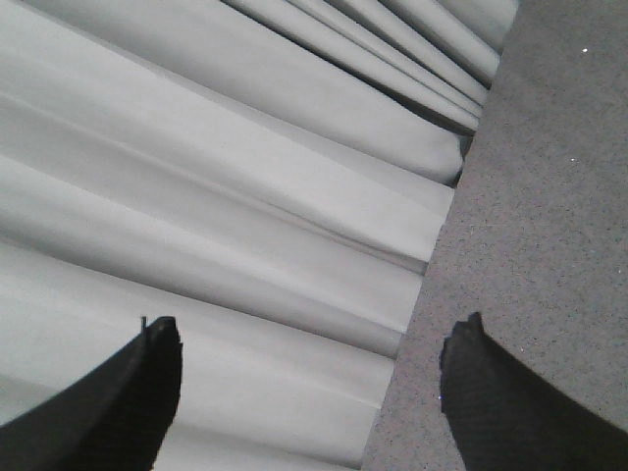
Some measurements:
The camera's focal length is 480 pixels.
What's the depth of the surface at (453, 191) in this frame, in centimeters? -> 77.5
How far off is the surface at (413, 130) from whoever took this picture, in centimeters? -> 77.8
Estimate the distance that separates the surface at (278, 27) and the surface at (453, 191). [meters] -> 0.366
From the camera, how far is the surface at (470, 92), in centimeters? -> 82.1
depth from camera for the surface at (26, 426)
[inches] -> 2.7
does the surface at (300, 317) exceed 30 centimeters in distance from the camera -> Yes.
